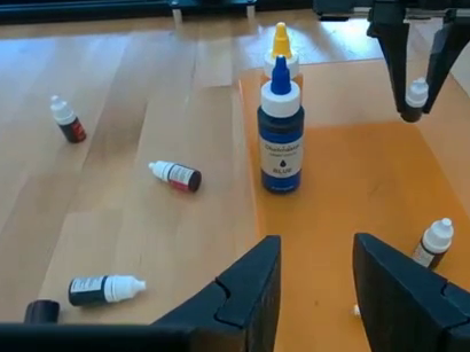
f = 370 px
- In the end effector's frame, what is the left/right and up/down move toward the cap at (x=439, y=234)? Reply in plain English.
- To line the gripper up with the cap at (x=439, y=234) in its own frame, it should move 9.4 centimetres to the right and 5.5 centimetres down.
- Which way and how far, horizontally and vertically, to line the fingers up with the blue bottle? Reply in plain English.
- Shift 0.9 centimetres to the left and 1.6 centimetres up.
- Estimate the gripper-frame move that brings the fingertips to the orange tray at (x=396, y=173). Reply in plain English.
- The fingertips will meet the orange tray at (x=396, y=173) after a gripper-frame move of 9.6 centimetres to the right, 4.8 centimetres down and 22.5 centimetres forward.
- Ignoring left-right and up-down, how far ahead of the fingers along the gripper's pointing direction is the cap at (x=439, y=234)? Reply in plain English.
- Roughly 11.9 centimetres ahead of the tips.
